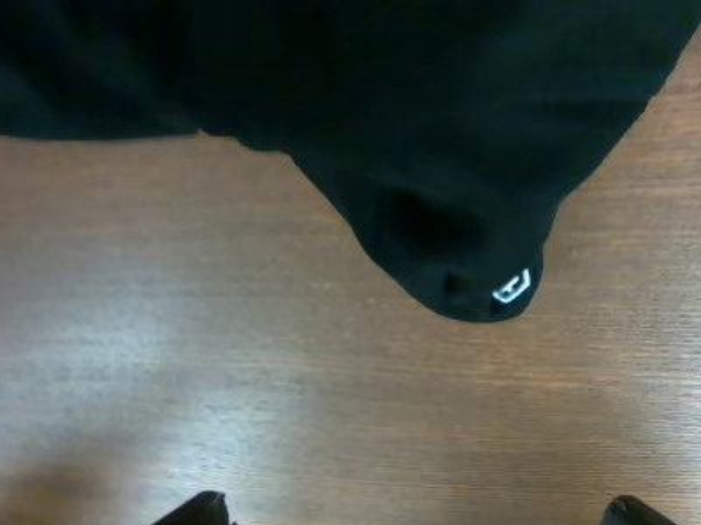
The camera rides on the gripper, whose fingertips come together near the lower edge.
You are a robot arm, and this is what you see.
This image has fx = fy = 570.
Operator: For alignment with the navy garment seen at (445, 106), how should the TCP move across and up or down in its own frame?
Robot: 0.3in right, then 2.3in up
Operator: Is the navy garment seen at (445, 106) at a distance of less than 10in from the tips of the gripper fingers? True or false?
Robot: true
